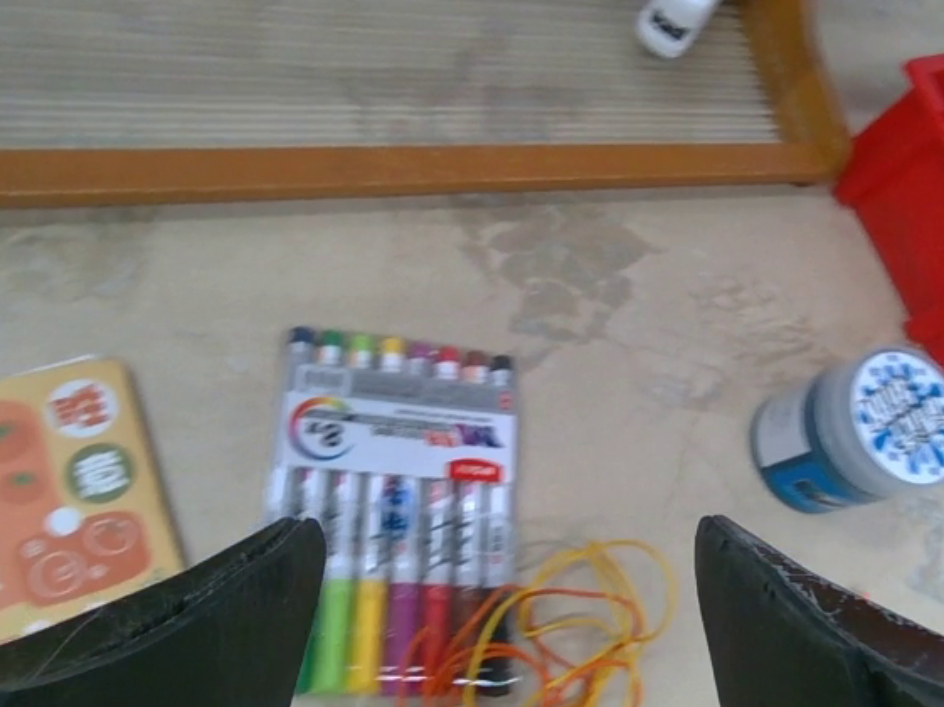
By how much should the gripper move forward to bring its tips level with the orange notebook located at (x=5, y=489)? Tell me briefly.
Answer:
Approximately 6.3 cm.
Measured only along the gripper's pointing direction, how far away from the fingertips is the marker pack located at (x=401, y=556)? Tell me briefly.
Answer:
6.6 cm forward.
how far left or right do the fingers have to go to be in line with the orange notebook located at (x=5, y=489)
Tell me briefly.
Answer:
Should be 17.6 cm left.
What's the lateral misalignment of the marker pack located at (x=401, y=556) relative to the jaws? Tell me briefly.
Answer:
4.7 cm left, roughly.
